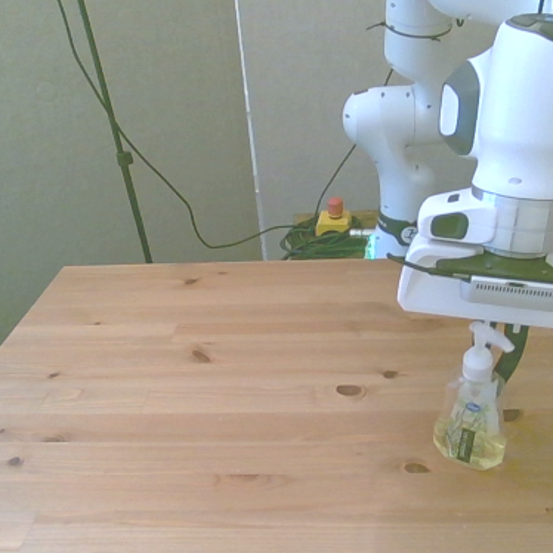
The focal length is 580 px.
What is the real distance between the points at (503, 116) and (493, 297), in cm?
16.2
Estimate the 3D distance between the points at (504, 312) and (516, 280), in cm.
3.2
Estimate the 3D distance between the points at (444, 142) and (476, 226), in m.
0.104
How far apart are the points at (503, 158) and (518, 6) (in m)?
0.266
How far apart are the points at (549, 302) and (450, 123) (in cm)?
18.2
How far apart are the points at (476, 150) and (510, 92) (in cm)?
6.6
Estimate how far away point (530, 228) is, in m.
0.468
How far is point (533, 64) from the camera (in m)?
0.421
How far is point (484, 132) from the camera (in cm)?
46.5
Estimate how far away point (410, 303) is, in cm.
54.9
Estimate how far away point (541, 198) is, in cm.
46.5
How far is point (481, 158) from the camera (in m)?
0.481
